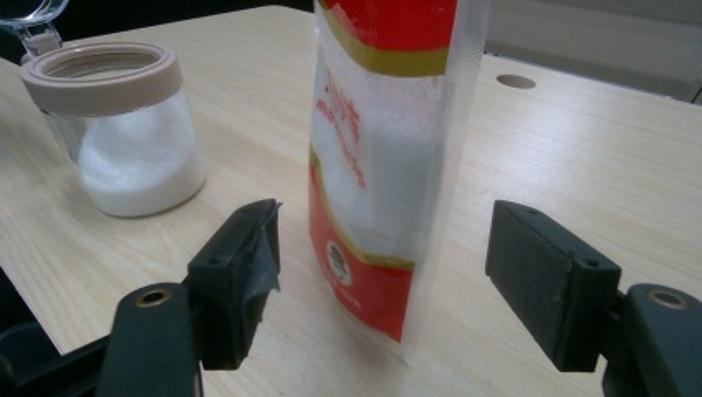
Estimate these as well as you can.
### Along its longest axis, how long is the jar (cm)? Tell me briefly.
My estimate is 11.3 cm.

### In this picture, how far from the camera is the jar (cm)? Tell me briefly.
Maybe 18.6 cm.

